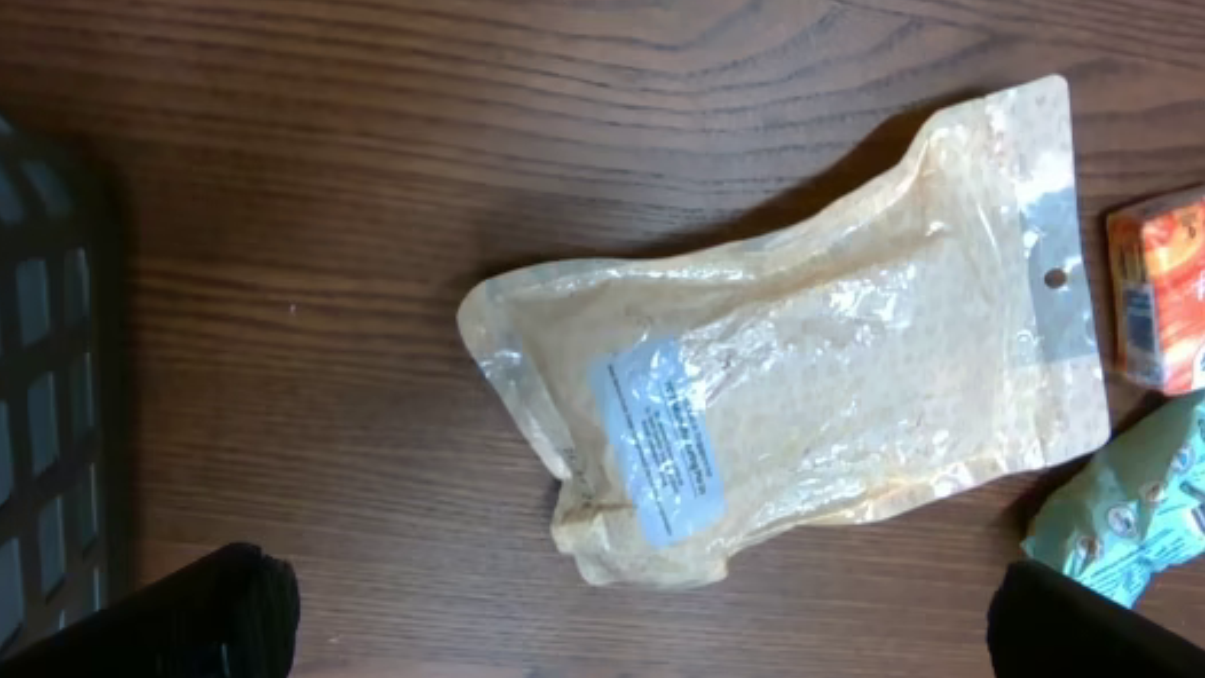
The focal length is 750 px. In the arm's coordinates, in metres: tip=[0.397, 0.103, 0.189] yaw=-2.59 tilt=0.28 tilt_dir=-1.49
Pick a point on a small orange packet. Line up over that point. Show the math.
Small orange packet: at (1194, 253)
Spot straight below the gripper: (571, 325)
Error right in the image ≈ 0.238 m
Error up in the image ≈ 0.024 m
Image right, in the arm's axes = (cos(yaw), sin(yaw)) = (cos(-2.59), sin(-2.59)) = (-0.852, -0.524)
Image up, in the arm's axes = (-sin(yaw), cos(yaw)) = (0.524, -0.852)
Move = error right × image right + error up × image up = 0.238 × (-0.852, -0.524) + 0.024 × (0.524, -0.852) = (-0.190, -0.145) m
New position = tip + move = (0.397, 0.103) + (-0.190, -0.145) = (0.207, -0.042) m
Distance to move = √((-0.190)² + (-0.145)²) = 0.239 m
Lined up already (within 0.02 m)? 0.239 ≥ 0.02, so no
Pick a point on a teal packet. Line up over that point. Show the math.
Teal packet: at (1160, 505)
Spot straight below the gripper: (571, 325)
Error right in the image ≈ 0.237 m
Error up in the image ≈ -0.077 m
Image right, in the arm's axes = (cos(yaw), sin(yaw)) = (cos(-2.59), sin(-2.59)) = (-0.852, -0.524)
Image up, in the arm's axes = (-sin(yaw), cos(yaw)) = (0.524, -0.852)
Move = error right × image right + error up × image up = 0.237 × (-0.852, -0.524) + (-0.077) × (0.524, -0.852) = (-0.242, -0.059) m
New position = tip + move = (0.397, 0.103) + (-0.242, -0.059) = (0.155, 0.044) m
Distance to move = √((-0.242)² + (-0.059)²) = 0.249 m
Lined up already (within 0.02 m)? 0.249 ≥ 0.02, so no
